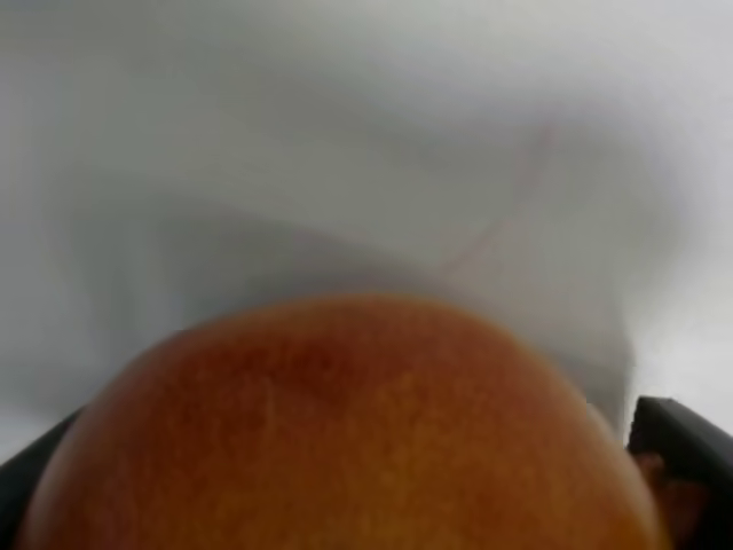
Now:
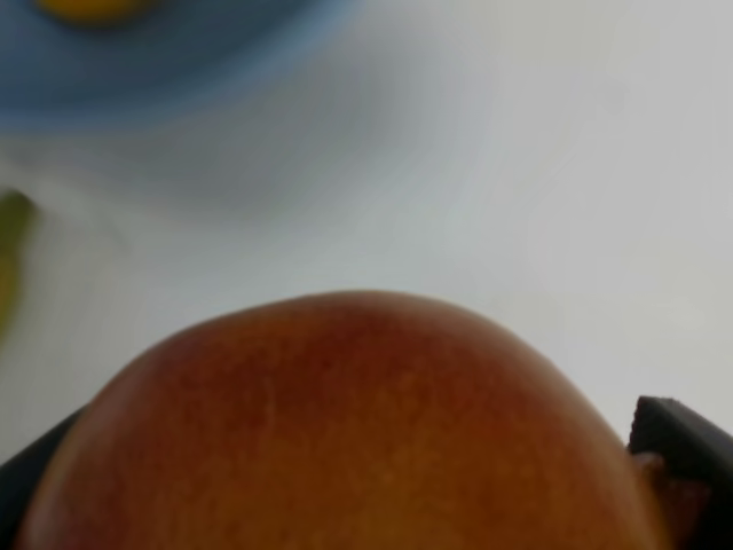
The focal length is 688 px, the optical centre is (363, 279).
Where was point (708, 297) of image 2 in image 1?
out of view
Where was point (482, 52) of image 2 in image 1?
out of view
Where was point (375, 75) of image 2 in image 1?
out of view
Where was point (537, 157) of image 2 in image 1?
out of view
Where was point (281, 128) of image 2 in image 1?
out of view
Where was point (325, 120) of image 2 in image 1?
out of view
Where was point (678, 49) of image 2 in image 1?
out of view
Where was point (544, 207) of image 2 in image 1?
[584, 25]
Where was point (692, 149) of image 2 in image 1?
out of view
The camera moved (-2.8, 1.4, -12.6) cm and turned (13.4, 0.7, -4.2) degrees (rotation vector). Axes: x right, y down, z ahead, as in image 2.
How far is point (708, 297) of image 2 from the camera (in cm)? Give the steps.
In image 1: out of view, so can't triangulate
Depth ≈ 24.1 cm
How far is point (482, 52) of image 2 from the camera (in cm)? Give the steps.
In image 1: out of view, so can't triangulate
Depth ≈ 23.7 cm
